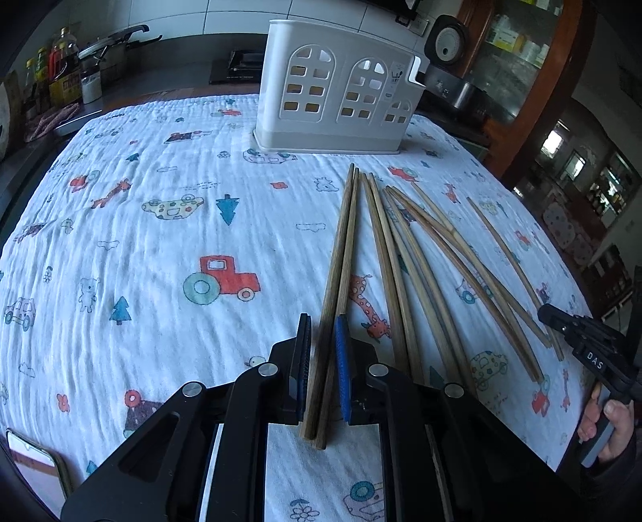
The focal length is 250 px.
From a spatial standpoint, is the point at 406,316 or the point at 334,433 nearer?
the point at 334,433

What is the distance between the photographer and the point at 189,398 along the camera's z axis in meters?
0.056

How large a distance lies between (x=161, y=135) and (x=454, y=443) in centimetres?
36.1

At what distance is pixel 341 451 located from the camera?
0.315ft

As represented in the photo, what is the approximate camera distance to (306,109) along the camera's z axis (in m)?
0.219

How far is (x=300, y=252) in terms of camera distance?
166 millimetres

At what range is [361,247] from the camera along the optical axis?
18.3cm

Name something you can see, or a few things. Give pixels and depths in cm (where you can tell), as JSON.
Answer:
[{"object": "white cloth", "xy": [168, 241], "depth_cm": 14.5}, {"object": "phone", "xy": [35, 470]}]

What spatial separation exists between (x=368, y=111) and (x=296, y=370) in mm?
268

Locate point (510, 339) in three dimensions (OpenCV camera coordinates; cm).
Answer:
(15.9, 6.8, 15.8)

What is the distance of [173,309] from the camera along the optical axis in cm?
12.0

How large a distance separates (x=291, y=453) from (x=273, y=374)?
0.199 ft

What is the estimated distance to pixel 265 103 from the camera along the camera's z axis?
8.22 inches

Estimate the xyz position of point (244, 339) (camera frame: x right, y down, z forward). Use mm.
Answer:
(-42, 42, 122)

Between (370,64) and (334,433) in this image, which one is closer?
(334,433)

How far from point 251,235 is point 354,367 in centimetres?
12.0

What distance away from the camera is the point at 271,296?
141mm

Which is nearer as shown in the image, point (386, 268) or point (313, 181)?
point (386, 268)
